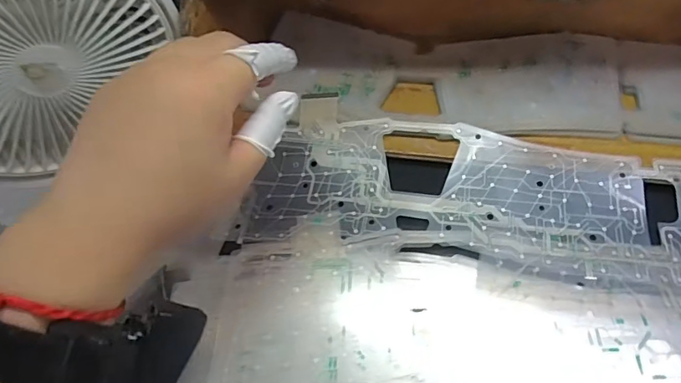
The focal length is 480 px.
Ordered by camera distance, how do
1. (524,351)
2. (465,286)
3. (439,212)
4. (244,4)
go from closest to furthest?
1. (524,351)
2. (465,286)
3. (439,212)
4. (244,4)

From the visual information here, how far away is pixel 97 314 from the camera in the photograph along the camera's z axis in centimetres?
23.8

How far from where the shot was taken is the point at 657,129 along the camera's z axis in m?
0.349

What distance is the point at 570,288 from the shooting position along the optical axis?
306mm

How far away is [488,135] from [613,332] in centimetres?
17.0

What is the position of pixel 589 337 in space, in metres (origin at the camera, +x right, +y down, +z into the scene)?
(0.156, 0.092, 0.285)

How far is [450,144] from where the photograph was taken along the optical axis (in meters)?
0.376

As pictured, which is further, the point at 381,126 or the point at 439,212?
the point at 381,126

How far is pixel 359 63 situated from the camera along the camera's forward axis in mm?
440

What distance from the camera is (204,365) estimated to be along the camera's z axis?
0.323 m

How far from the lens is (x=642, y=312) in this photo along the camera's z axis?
11.28 inches

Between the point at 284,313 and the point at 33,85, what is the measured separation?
0.734 feet

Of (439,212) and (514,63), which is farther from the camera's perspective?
(514,63)

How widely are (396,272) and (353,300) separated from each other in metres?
0.035

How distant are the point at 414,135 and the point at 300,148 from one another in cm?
9.3

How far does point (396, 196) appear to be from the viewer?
36.5cm

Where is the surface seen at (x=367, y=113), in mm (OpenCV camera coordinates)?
(24, -66, 398)

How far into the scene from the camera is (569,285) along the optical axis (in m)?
0.307

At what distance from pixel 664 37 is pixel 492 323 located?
308 millimetres

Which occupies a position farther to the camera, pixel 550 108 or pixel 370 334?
pixel 550 108

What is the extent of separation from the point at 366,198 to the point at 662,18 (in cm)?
30.4

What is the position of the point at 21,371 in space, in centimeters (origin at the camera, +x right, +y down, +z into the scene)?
(-13.1, 7.5, 22.5)

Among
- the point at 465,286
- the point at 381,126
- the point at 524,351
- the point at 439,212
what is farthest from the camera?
the point at 381,126
